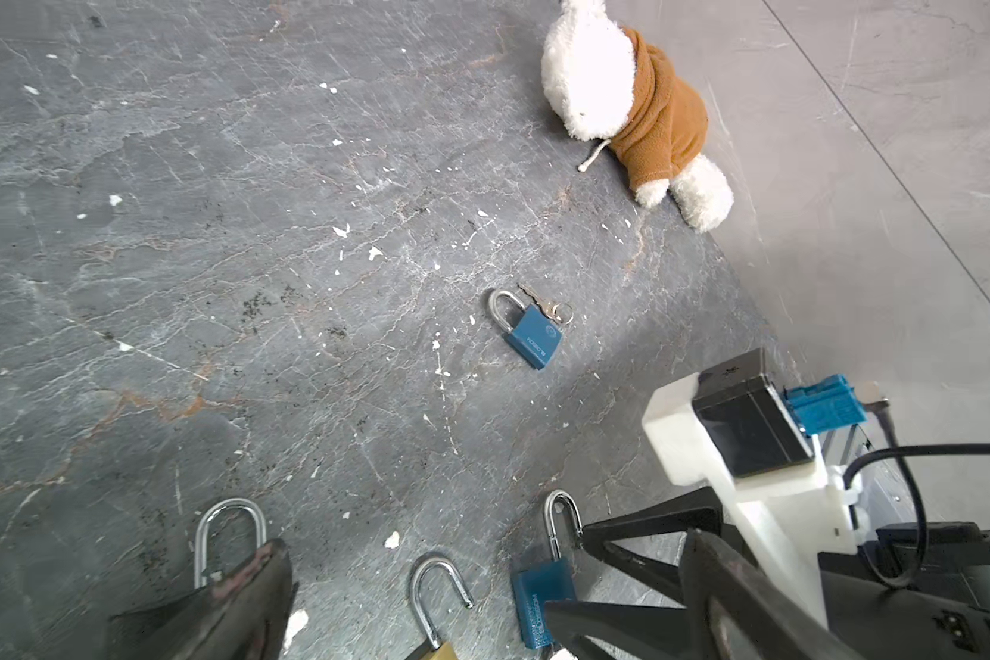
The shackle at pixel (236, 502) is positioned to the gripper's left.
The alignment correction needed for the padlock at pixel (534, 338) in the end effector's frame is 4cm right and 5cm down.
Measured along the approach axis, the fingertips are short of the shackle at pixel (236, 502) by 7cm.
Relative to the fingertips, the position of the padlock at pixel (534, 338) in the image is higher.
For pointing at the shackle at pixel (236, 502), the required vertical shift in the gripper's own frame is down.
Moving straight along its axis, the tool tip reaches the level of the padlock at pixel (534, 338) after 20cm.
